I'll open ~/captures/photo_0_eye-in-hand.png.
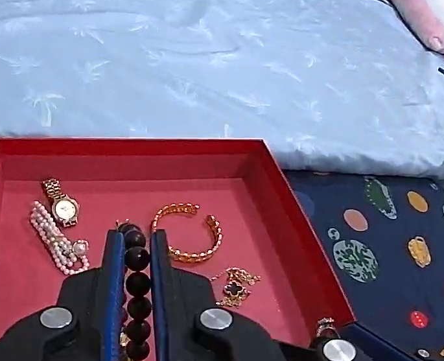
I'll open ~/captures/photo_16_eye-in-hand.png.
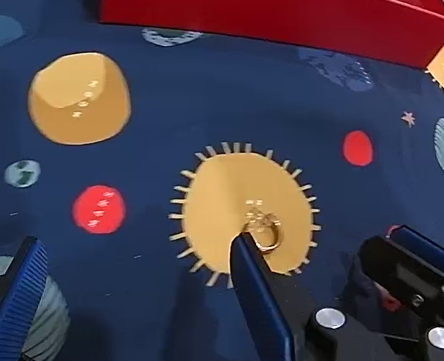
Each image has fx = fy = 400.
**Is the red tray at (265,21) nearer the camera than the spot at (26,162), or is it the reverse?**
spot at (26,162)

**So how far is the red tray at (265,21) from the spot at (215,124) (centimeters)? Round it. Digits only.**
7

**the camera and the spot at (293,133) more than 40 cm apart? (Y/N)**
N

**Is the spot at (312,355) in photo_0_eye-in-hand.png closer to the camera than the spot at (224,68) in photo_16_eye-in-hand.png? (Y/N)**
Y

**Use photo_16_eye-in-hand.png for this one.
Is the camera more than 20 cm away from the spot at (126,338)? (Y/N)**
N

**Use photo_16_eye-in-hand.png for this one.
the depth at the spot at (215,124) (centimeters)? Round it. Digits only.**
19

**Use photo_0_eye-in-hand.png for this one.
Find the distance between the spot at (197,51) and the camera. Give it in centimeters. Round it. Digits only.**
49

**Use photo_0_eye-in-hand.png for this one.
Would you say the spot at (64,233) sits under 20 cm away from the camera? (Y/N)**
N

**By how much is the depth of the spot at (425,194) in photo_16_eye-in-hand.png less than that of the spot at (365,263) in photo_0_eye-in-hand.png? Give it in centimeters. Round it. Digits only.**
15

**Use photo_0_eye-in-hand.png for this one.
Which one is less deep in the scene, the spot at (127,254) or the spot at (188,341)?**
spot at (188,341)

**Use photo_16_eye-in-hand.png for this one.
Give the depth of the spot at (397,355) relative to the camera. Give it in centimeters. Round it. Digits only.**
8

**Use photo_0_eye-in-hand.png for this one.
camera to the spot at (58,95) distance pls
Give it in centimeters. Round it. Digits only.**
36

